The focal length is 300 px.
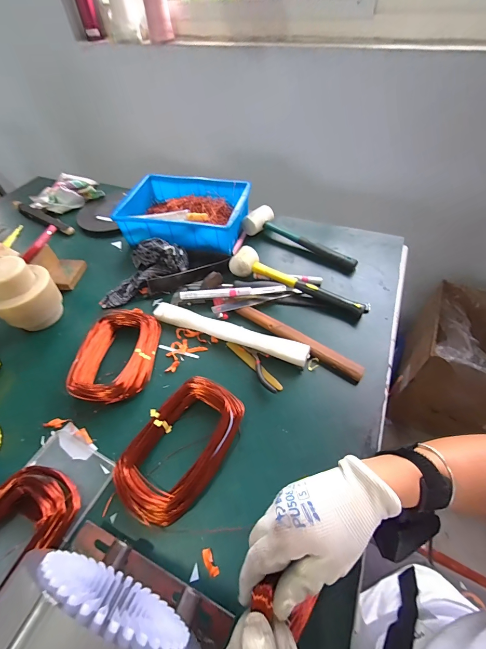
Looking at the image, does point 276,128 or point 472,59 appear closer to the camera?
point 472,59

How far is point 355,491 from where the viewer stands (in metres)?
0.251

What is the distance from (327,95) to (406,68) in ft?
0.823

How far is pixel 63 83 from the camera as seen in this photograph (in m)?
1.217

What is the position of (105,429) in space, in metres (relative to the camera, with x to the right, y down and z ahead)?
(-0.215, 0.164, 0.468)

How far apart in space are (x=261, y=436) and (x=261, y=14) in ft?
3.941

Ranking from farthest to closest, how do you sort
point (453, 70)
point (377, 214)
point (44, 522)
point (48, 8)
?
point (377, 214), point (48, 8), point (453, 70), point (44, 522)

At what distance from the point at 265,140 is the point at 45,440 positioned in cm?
125.1

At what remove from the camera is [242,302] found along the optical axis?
1.945 ft

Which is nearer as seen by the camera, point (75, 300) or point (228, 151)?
point (75, 300)

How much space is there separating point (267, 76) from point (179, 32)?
314 millimetres

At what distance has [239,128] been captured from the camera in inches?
47.12

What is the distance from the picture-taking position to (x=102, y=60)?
1.132 m

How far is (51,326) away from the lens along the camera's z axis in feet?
2.003

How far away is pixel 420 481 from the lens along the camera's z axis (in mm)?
268

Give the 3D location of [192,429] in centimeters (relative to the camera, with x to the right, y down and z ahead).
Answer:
(-7.9, 16.4, 46.9)

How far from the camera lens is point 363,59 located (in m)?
0.936

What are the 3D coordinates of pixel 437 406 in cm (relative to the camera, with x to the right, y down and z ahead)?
(67.5, 28.3, 103.7)

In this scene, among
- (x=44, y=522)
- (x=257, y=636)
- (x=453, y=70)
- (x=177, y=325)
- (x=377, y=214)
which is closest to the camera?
(x=257, y=636)

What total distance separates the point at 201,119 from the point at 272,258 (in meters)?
0.861

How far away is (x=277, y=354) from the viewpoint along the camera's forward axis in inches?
19.84

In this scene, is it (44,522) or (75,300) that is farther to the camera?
(75,300)

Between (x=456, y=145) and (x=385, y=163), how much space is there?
0.249 m
